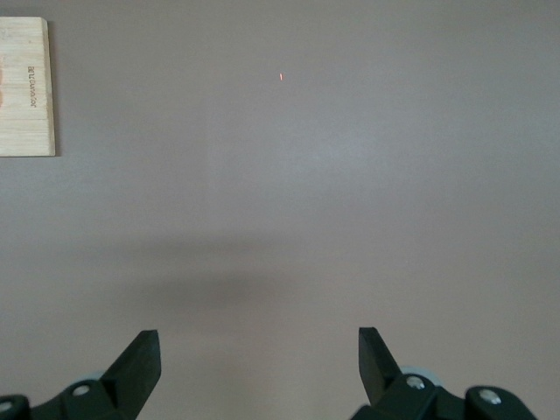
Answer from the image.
- What distance separates point (186, 134) from the camera?
- about 24.4 inches
- How far off is point (199, 79) from whoever took this picture?
- about 24.1 inches
- How far does the camera sit from point (137, 113)?
- about 24.3 inches
- At what distance from the camera does point (210, 164) appear?
- about 24.6 inches
- Depth to point (28, 229), please.
- about 24.9 inches
- How far does point (186, 134) sit from point (199, 79)?
- about 4.0 inches
- In this picture, how far from the camera is point (467, 69)?
- about 24.1 inches
